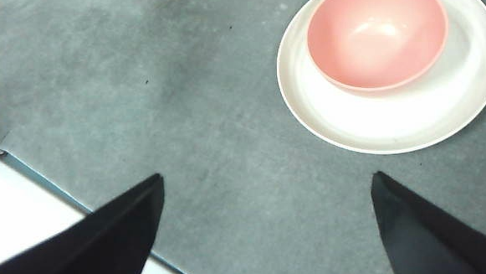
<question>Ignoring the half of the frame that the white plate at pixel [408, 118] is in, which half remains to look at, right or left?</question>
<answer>left</answer>
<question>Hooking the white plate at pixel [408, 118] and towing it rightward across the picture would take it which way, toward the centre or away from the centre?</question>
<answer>away from the centre</answer>
